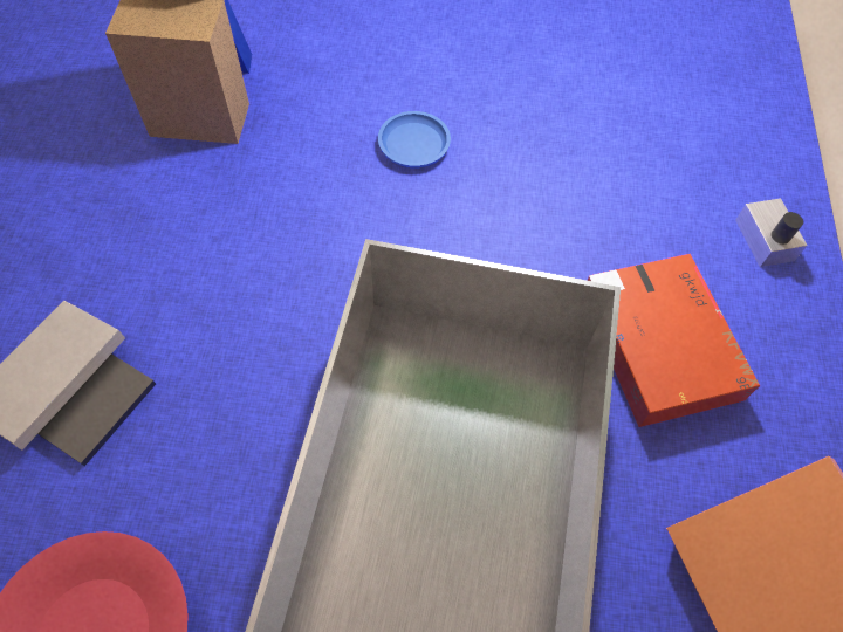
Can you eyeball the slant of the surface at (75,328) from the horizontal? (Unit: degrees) 10 degrees
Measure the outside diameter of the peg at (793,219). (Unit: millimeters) 19 mm
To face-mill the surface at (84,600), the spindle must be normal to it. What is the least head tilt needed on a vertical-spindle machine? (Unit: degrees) 0 degrees
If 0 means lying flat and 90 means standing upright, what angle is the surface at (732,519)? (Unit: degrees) 38 degrees
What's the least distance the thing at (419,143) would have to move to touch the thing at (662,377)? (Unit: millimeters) 214 mm
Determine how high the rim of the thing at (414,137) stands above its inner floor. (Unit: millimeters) 9 mm
